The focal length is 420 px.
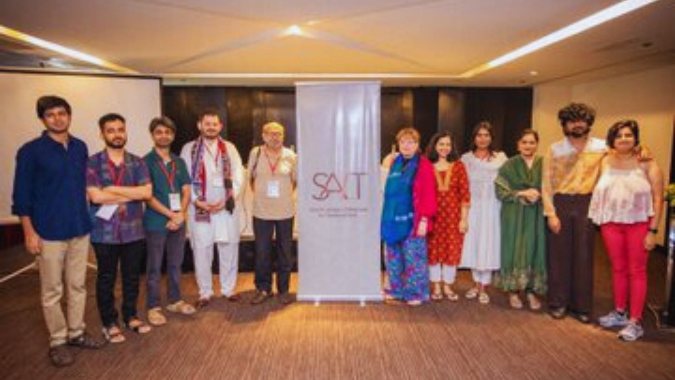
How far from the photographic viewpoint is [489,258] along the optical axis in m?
3.53

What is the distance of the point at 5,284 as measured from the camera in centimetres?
421

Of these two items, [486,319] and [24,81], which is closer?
[486,319]

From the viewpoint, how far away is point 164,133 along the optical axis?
3146 millimetres

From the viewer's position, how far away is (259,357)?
273 centimetres

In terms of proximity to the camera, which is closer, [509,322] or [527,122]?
[509,322]

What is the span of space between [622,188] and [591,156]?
0.32 m

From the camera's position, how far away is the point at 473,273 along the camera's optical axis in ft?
12.3

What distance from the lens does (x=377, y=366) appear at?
2.62 meters

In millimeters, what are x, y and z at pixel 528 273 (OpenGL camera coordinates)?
(1533, -668, -3408)

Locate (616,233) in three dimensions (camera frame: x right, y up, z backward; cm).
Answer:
(197, -31, -299)

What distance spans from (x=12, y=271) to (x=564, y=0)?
591 centimetres

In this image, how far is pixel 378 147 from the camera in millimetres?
3477

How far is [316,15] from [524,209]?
2291 mm

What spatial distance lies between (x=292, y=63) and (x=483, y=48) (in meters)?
2.49

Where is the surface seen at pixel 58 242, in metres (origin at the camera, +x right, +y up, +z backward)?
(-1.70, -0.32, -2.58)

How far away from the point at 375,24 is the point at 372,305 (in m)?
2.43

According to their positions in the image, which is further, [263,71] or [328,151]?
[263,71]

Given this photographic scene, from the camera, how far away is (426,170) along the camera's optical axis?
338 cm

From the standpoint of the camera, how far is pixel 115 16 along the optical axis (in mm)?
3391

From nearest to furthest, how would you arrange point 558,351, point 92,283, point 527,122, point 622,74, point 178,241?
point 558,351 < point 178,241 < point 92,283 < point 622,74 < point 527,122

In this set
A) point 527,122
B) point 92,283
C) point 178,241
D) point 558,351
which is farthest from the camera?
point 527,122

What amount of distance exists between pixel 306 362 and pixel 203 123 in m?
1.99
